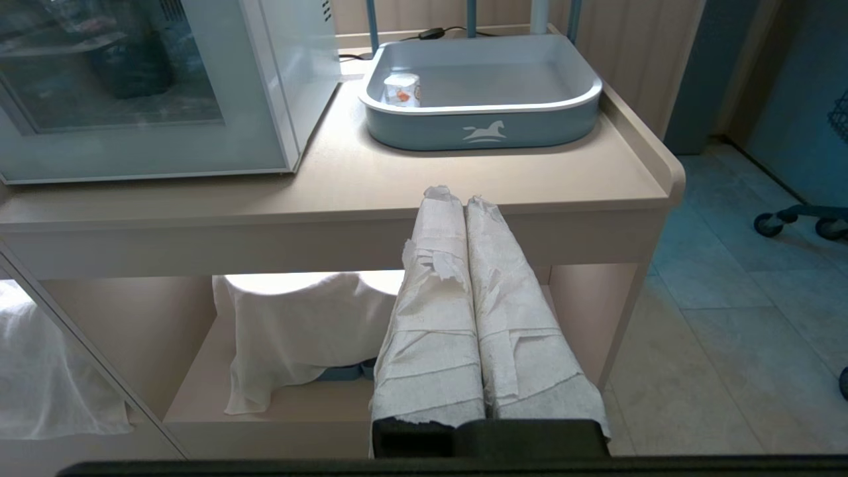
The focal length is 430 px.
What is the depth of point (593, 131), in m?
0.60
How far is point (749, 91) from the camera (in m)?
2.18
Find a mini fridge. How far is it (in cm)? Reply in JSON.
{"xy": [149, 90], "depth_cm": 48.1}
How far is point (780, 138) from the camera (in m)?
2.00
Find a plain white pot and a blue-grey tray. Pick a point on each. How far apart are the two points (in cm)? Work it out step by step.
Plain white pot: pixel (402, 89), depth ~ 61.2 cm
Blue-grey tray: pixel (484, 126), depth ~ 56.3 cm
Gap across the image ~ 12.8 cm
Depth gap = 61.2 - 56.3 = 4.9 cm
Straight-line distance = sqrt(gap across the image**2 + depth gap**2) = sqrt(12.8**2 + 4.9**2) = 13.7 cm
